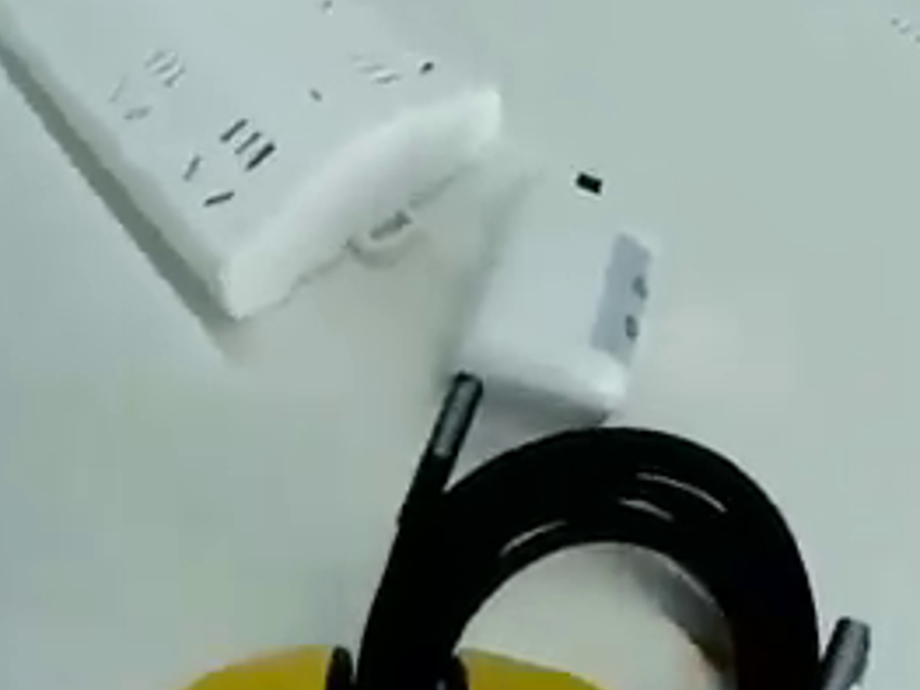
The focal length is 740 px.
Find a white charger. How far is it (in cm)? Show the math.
Position in the image: (554, 334)
Edges: (492, 266), (644, 319)
Apparent size = sqrt((644 - 492)^2 + (319 - 266)^2) = 161 px
True size ≈ 3.2 cm
Depth = focal length * true size / apparent size = 740 * 3.2 / 161 = 14.7 cm
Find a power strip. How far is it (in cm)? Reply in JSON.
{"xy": [267, 124], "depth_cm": 17.6}
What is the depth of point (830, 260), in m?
0.184
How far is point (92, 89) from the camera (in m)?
0.201
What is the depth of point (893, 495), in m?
0.151
